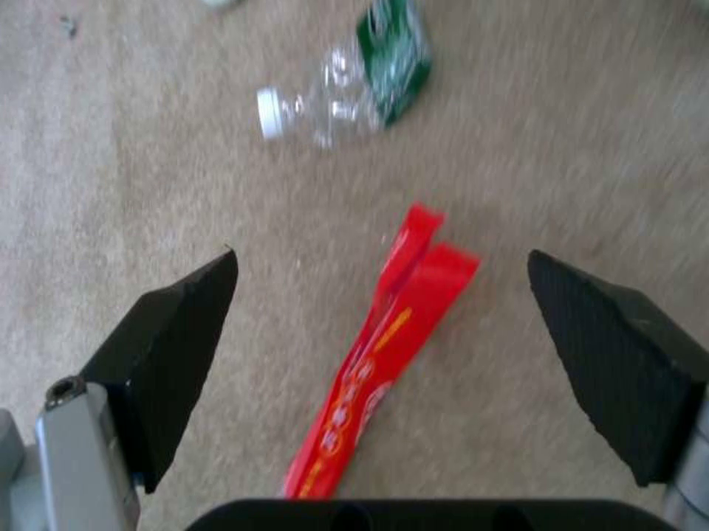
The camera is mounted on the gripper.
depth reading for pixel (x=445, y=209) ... 27.1 cm
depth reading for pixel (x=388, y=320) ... 25.1 cm
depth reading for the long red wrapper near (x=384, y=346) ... 25.2 cm
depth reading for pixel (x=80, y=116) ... 52.9 cm
